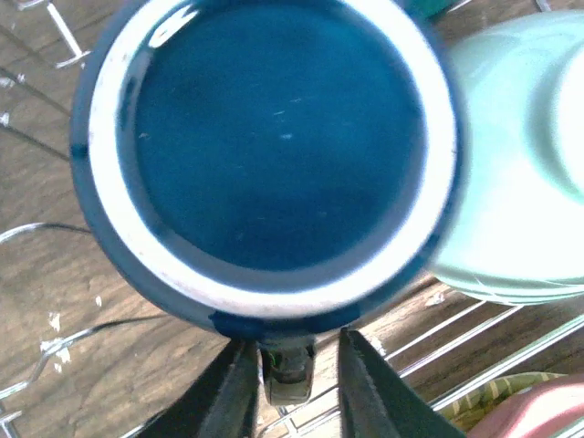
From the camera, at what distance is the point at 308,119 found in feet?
0.230

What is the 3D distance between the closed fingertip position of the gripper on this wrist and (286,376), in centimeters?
1.5

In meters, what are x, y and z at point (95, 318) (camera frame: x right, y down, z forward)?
(-0.103, 0.050, 0.183)

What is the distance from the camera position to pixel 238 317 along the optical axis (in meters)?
0.066

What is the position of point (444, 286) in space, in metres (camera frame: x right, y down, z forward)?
(0.077, 0.033, 0.183)

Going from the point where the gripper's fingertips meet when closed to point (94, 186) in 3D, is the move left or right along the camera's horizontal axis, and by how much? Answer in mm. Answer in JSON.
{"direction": "left", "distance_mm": 38}

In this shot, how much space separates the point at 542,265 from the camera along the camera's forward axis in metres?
0.109

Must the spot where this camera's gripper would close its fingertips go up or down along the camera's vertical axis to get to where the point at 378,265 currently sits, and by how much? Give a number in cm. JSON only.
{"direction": "up", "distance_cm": 2.6}

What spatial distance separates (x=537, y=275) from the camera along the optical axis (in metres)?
0.112

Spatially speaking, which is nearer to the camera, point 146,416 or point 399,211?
point 399,211

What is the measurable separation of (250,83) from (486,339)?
0.179m

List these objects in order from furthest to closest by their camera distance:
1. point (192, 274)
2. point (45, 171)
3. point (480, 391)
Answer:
point (45, 171) > point (480, 391) > point (192, 274)

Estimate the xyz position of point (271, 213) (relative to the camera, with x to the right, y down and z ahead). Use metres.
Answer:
(-0.005, -0.002, 0.069)

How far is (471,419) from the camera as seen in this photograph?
0.158m

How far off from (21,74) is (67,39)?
30 mm

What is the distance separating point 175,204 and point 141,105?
0.065 feet

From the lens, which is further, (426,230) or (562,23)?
(562,23)

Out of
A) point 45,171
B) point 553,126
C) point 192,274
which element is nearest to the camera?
point 192,274

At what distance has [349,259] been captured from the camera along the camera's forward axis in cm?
6.8

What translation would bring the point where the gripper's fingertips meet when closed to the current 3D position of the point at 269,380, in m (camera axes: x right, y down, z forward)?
(-0.008, 0.012, 0.011)

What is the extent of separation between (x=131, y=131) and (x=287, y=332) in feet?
0.159

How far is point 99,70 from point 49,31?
0.164m

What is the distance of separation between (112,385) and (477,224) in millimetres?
187

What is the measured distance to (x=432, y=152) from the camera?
0.069 metres

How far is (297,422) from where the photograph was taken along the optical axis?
182mm

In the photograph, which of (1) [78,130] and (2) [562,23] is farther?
(2) [562,23]

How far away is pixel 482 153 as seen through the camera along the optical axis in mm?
100
